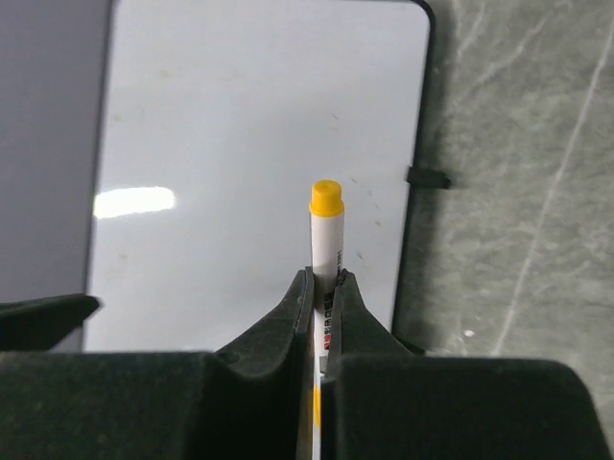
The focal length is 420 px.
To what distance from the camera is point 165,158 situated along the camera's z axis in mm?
393

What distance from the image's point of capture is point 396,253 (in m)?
0.346

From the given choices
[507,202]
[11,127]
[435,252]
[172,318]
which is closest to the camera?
[507,202]

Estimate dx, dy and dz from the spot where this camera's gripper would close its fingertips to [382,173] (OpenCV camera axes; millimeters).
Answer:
(56, -65, 197)

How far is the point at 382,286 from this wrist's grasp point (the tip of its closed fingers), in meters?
0.211

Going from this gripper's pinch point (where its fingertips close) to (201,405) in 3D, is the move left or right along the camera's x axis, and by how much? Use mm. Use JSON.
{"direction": "left", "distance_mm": 16}

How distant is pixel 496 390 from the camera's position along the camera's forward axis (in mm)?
31

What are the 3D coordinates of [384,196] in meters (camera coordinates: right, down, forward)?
(0.065, -0.028, 0.347)

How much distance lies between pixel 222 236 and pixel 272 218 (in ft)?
0.164

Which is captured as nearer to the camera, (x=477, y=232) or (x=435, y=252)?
(x=477, y=232)

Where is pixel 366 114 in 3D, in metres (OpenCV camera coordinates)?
(0.050, -0.098, 0.348)

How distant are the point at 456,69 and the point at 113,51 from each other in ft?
1.027

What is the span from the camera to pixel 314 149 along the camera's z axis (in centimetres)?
36.0

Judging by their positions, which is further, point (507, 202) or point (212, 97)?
point (212, 97)

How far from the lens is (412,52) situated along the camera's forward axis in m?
0.337

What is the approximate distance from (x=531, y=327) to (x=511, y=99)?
6.97 inches

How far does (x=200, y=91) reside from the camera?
382 millimetres

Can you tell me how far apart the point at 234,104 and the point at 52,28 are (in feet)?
1.733

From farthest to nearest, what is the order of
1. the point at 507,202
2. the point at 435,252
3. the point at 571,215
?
the point at 435,252
the point at 507,202
the point at 571,215

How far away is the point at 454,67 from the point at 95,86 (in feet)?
2.116

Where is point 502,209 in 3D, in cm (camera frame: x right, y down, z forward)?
(15.4, -1.6, 31.6)

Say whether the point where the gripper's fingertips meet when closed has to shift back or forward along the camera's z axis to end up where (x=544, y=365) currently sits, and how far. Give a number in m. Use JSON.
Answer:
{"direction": "back", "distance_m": 0.118}

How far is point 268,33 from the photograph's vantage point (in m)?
0.366

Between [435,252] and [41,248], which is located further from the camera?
[41,248]

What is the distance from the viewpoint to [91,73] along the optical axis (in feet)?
2.448

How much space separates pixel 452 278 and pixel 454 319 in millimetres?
35

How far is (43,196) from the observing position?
0.684 m
